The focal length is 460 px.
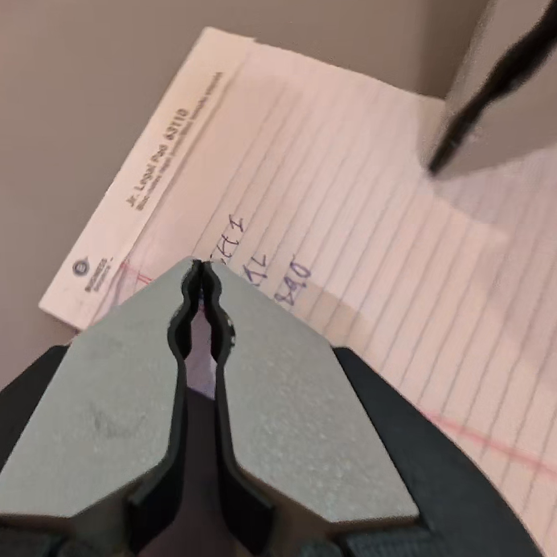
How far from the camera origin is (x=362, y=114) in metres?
0.18

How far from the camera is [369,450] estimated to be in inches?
2.99

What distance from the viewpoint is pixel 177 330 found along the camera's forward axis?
100 mm

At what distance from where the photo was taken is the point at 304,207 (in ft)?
0.54

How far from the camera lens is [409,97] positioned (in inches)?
7.03

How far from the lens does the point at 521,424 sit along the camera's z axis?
0.467 feet

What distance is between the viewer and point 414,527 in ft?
0.22

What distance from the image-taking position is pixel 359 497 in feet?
0.22

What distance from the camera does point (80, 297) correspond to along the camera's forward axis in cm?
15.4
